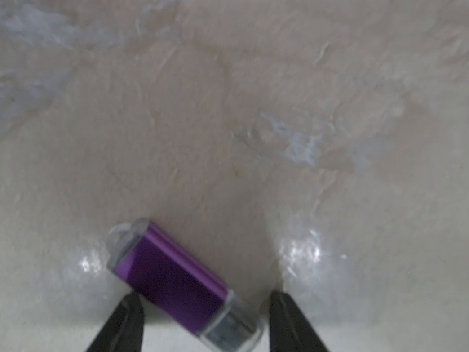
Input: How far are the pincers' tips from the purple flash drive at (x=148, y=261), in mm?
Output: 27 mm
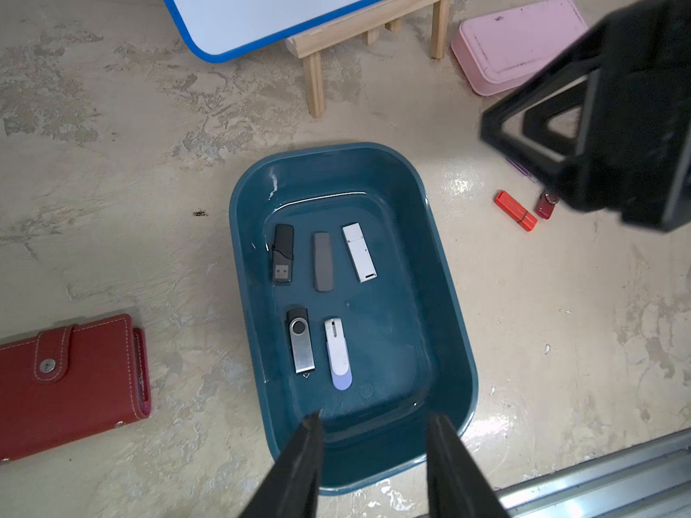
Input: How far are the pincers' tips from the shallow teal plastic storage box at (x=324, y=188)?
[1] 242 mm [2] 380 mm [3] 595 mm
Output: [1]
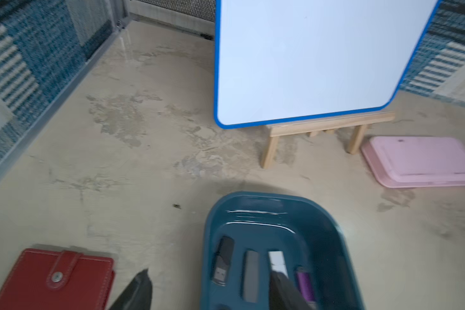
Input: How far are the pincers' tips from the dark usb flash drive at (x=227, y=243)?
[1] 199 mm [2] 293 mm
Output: [1]
